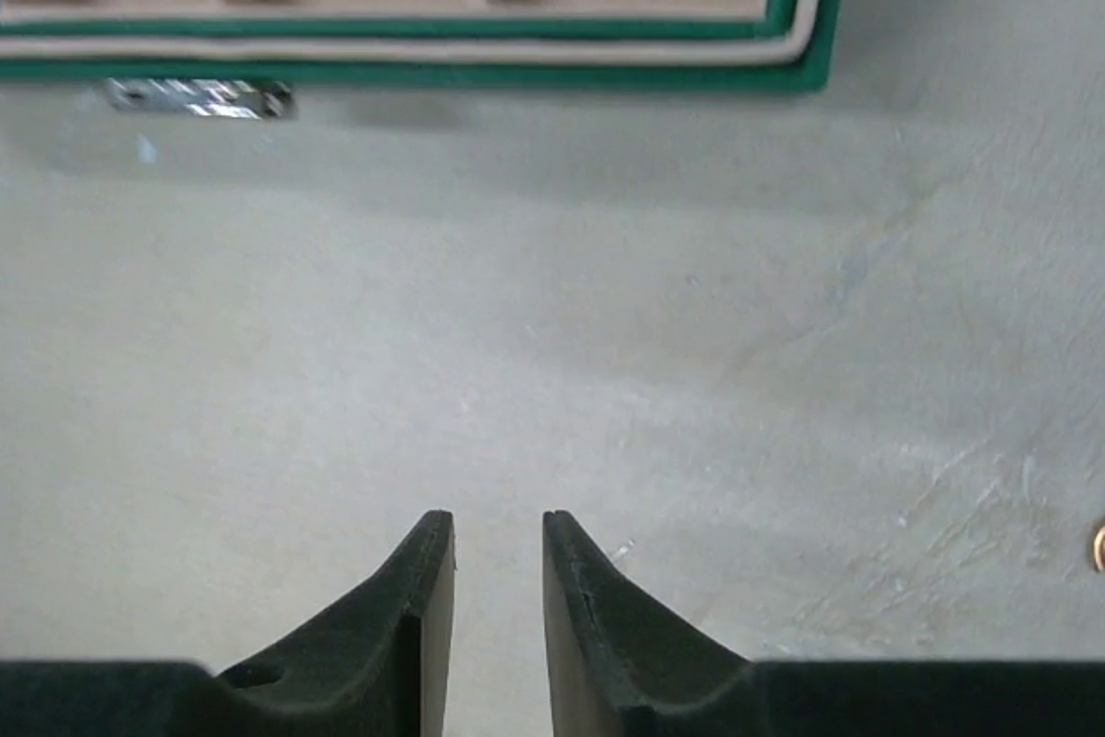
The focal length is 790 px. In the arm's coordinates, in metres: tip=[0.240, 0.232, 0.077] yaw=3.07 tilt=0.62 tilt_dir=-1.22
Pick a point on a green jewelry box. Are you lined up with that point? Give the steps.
Green jewelry box: pixel (440, 44)
Spot straight below the gripper: (569, 423)
Error right in the image ≈ -0.009 m
Error up in the image ≈ 0.084 m
Image right, in the arm's axes = (cos(yaw), sin(yaw)) = (cos(3.07), sin(3.07)) = (-0.997, 0.072)
Image up, in the arm's axes = (-sin(yaw), cos(yaw)) = (-0.072, -0.997)
Move = error right × image right + error up × image up = -0.009 × (-0.997, 0.072) + 0.084 × (-0.072, -0.997) = (0.003, -0.084) m
New position = tip + move = (0.240, 0.232) + (0.003, -0.084) = (0.243, 0.148) m
Length of the move = √(0.003² + (-0.084)²) = 0.084 m
Lined up (within 0.02 m)? 0.084 ≥ 0.02, so no
